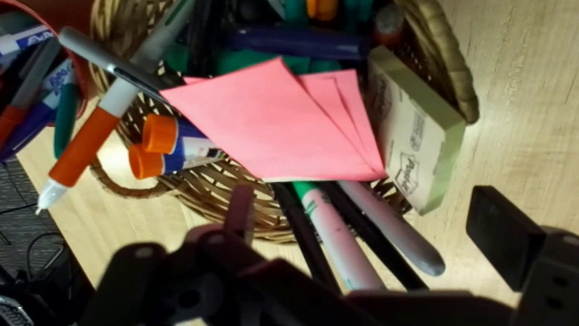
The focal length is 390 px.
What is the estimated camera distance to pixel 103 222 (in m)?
0.48

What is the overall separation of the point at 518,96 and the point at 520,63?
2.3 centimetres

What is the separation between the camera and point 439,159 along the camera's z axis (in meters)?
0.14

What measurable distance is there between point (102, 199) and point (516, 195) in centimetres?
42.3

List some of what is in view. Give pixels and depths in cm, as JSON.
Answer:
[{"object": "wicker basket", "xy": [438, 49], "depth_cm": 11.9}]

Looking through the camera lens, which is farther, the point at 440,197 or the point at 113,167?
the point at 113,167

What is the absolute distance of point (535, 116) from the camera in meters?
0.27

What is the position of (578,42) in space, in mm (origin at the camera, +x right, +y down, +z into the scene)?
(178, -74, 241)

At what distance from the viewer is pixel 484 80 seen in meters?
0.27

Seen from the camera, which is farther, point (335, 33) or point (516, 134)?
point (516, 134)

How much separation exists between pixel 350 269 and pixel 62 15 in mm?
232

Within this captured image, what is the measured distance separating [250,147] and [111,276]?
0.10m

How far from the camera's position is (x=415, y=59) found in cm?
14.5

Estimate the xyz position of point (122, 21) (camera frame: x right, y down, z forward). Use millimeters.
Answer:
(-79, -67, 186)

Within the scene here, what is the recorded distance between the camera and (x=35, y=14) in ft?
0.77

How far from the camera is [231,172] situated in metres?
0.24

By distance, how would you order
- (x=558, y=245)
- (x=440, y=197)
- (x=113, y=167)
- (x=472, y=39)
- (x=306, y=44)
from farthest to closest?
(x=113, y=167), (x=472, y=39), (x=440, y=197), (x=306, y=44), (x=558, y=245)

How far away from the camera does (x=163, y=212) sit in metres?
0.44
